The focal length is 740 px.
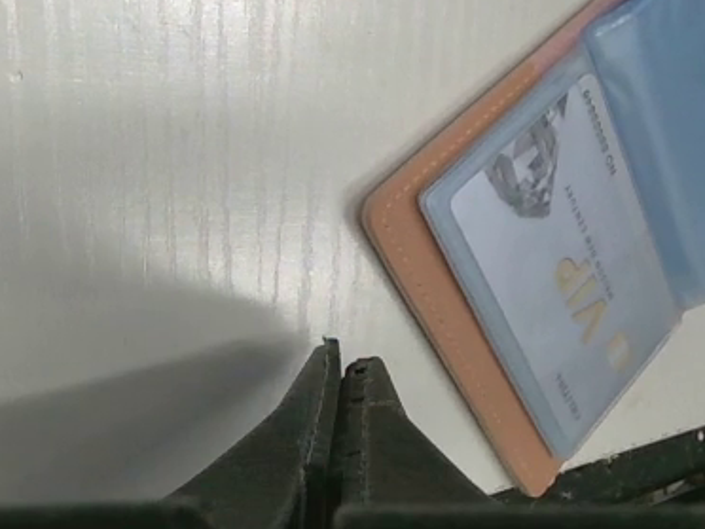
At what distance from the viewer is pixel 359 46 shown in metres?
0.153

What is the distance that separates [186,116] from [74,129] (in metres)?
0.020

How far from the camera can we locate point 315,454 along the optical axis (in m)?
0.092

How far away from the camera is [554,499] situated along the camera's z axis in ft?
0.723

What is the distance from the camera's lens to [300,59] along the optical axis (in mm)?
147

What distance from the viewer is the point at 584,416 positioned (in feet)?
0.675

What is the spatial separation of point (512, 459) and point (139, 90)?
0.130 m

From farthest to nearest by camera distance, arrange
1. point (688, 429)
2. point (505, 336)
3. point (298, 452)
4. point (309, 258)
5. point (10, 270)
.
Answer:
point (688, 429) → point (505, 336) → point (309, 258) → point (10, 270) → point (298, 452)

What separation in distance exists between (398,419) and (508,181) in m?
0.084

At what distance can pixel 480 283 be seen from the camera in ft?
0.576

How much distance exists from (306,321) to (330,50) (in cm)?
5.6

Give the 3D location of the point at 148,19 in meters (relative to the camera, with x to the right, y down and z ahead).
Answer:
(-0.035, -0.042, 0.130)

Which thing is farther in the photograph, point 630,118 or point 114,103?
point 630,118

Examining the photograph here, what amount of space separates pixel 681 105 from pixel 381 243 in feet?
0.332

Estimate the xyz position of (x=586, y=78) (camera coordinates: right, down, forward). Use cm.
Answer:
(5.7, -4.5, 17.9)

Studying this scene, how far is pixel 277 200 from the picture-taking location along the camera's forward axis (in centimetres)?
15.0

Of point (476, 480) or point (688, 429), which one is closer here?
point (476, 480)

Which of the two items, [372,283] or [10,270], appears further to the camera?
[372,283]

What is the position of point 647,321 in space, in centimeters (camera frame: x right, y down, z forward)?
(8.6, 1.7, 21.3)

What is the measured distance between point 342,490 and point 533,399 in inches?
4.83

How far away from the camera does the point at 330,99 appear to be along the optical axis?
0.152 metres

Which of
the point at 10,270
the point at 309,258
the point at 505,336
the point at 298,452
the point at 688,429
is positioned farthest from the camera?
the point at 688,429

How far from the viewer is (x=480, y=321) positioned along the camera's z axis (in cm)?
17.7
